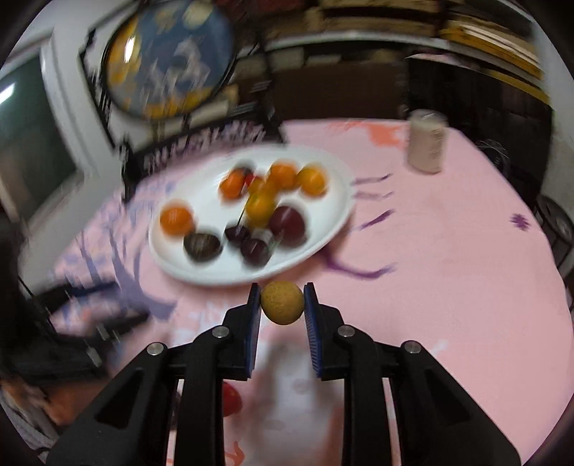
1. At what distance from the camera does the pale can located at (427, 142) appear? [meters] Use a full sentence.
In this image, the depth of the pale can located at (427, 142) is roughly 0.249 m.
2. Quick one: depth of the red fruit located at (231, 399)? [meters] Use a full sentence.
Looking through the camera, the red fruit located at (231, 399) is about 0.114 m away.
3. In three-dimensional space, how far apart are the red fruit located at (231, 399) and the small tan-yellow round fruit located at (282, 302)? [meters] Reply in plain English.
Straight-line distance, the red fruit located at (231, 399) to the small tan-yellow round fruit located at (282, 302): 0.083 m.
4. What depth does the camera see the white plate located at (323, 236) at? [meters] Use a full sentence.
The camera sees the white plate located at (323, 236) at a depth of 0.199 m.
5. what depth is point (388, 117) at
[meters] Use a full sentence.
As far as I can tell, point (388, 117) is 0.871 m from the camera.
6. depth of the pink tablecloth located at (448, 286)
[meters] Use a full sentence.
The range from the camera to the pink tablecloth located at (448, 286) is 0.154 m.
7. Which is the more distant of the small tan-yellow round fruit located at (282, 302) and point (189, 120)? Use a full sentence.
From the camera's viewpoint, the farther of the small tan-yellow round fruit located at (282, 302) and point (189, 120) is point (189, 120).
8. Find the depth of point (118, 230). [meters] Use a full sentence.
The camera depth at point (118, 230) is 0.335 m.
